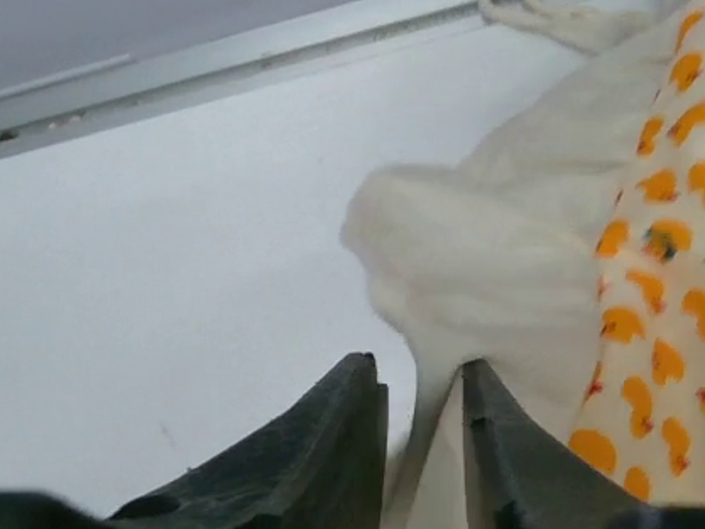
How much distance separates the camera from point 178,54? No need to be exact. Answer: 0.48 metres.
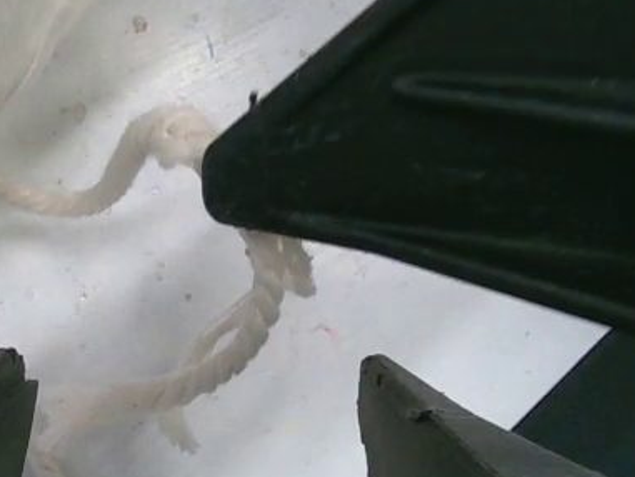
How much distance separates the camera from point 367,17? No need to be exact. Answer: 0.10 metres.
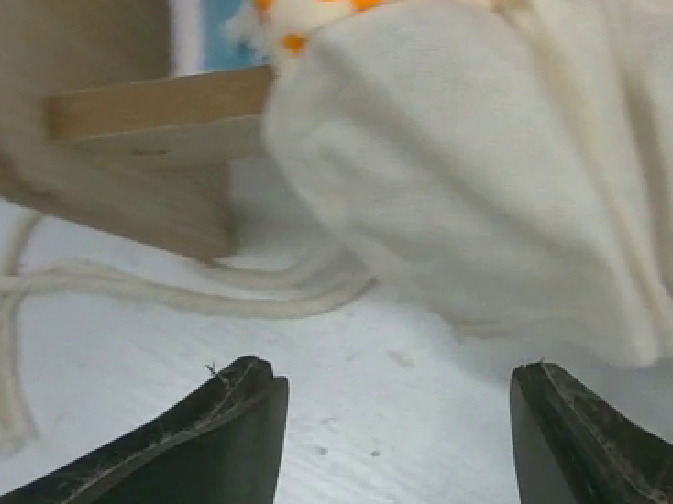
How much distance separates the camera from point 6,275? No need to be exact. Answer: 0.35 metres.
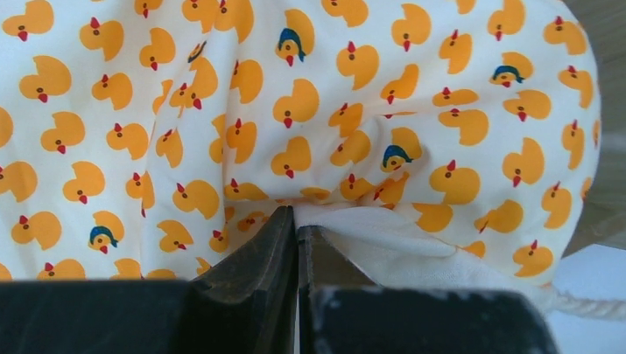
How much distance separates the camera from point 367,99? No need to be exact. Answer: 0.13 metres.
